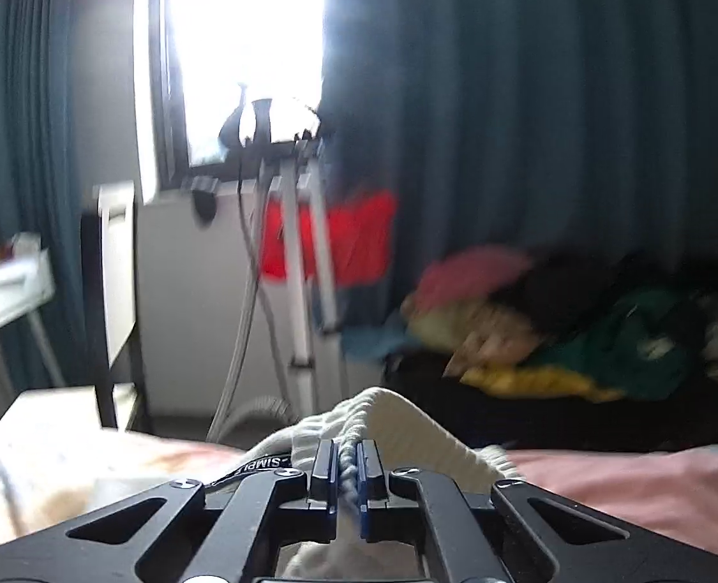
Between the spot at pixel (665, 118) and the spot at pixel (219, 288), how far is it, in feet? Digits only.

5.2

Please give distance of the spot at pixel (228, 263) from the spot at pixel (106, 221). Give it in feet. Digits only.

2.6

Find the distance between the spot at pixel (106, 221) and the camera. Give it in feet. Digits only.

2.7

